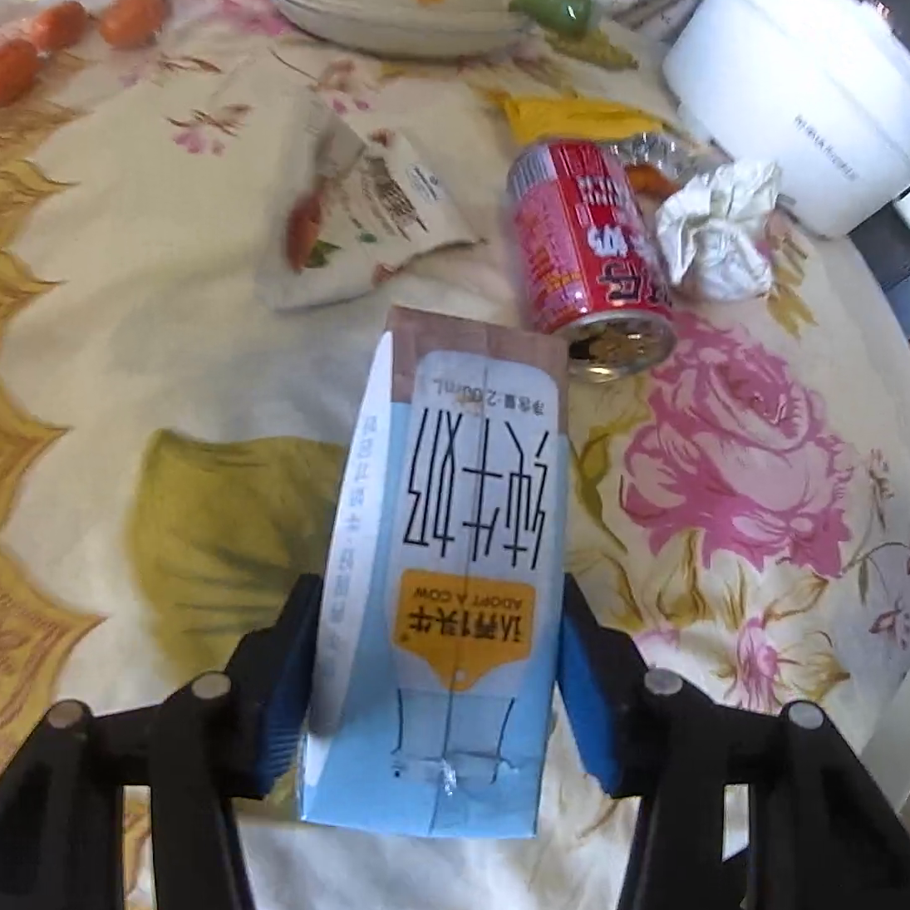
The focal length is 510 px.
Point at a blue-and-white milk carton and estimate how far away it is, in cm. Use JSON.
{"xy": [456, 558], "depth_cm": 10.0}
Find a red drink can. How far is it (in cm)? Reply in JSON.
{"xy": [582, 243], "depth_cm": 14.8}
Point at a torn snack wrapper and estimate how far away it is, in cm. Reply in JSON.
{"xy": [364, 209], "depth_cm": 17.3}
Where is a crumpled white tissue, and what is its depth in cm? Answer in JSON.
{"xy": [717, 228], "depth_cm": 15.8}
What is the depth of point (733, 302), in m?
0.228
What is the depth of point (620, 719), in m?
0.070
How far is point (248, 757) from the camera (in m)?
0.064
